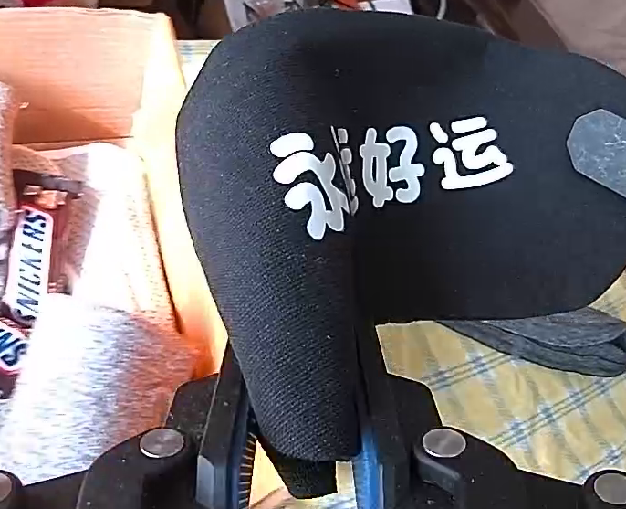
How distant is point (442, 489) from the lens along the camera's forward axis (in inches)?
3.01

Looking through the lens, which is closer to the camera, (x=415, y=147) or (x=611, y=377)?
(x=415, y=147)

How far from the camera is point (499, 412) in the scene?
0.304 metres

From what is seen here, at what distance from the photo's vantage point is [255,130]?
107 mm

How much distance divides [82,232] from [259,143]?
0.623 feet

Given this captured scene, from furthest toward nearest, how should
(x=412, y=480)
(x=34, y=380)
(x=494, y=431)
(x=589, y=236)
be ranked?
(x=494, y=431), (x=34, y=380), (x=589, y=236), (x=412, y=480)

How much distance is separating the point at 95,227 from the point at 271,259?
200 mm

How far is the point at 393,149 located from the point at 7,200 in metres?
0.179

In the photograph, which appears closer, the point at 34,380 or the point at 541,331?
the point at 34,380

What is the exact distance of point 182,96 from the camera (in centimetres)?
23.2

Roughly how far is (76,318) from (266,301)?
4.76 inches

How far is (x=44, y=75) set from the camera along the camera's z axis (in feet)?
0.886

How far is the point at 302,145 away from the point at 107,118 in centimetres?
24.3

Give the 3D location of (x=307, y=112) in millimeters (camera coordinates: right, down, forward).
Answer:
(-1, -28, 110)

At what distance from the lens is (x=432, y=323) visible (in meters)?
0.328

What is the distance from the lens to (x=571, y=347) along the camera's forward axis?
340 millimetres

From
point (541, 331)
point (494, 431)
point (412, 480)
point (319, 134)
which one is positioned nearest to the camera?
point (412, 480)

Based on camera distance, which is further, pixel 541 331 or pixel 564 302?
pixel 541 331

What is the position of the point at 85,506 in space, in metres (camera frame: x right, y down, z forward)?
(-0.030, 0.034, 0.065)

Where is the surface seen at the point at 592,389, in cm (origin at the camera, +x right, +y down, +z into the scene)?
(18.5, 9.4, 33.5)

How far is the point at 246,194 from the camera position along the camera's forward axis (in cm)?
10.0

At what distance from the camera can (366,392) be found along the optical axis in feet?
0.305
